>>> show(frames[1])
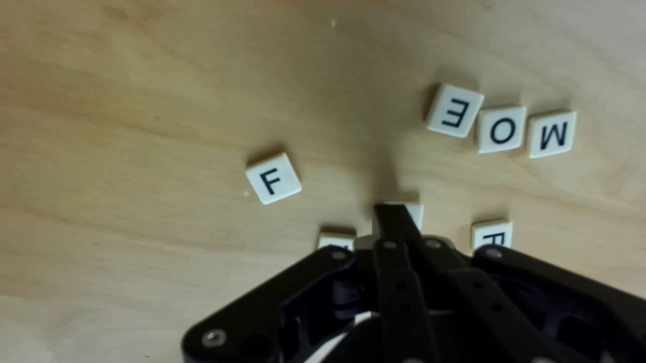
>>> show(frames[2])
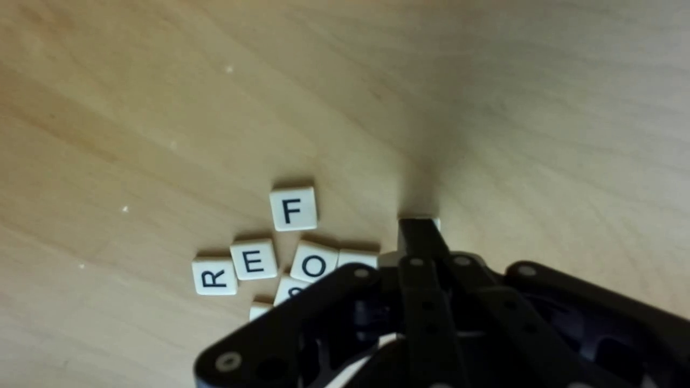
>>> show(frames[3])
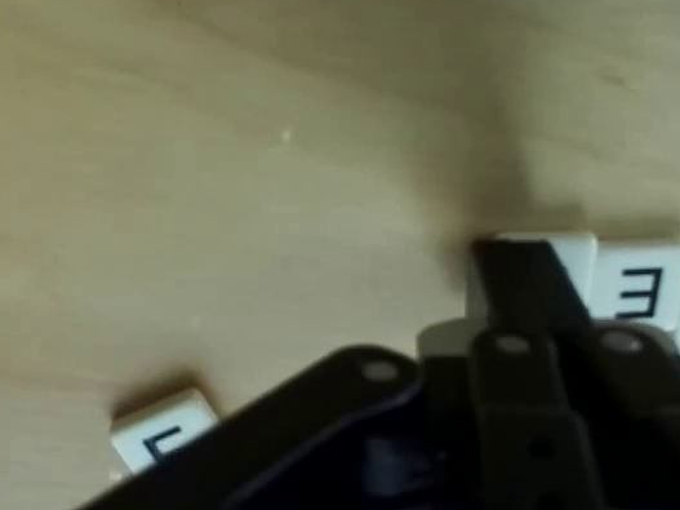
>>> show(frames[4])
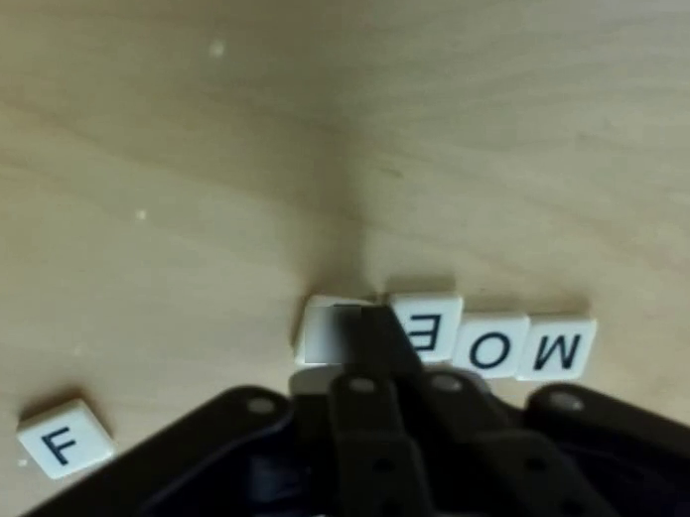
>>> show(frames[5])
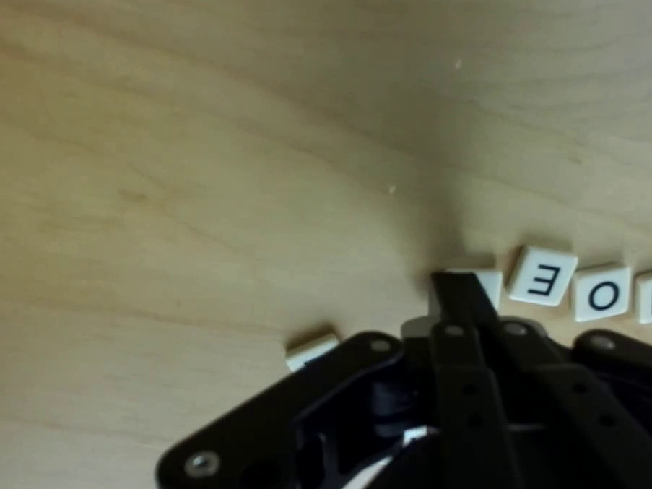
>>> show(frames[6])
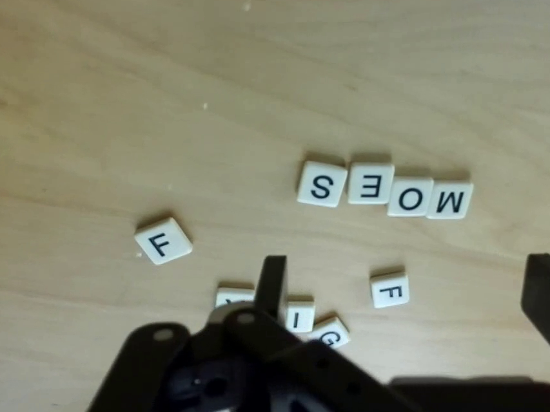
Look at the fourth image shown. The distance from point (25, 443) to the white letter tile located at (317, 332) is 7.9 cm.
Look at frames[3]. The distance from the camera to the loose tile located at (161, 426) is 18.0 cm.
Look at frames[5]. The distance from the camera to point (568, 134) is 15.2 cm.
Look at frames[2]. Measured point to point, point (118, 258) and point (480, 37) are 18.4 cm apart.
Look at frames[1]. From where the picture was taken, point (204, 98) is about 14.3 cm away.
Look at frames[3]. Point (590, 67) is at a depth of 15.9 cm.
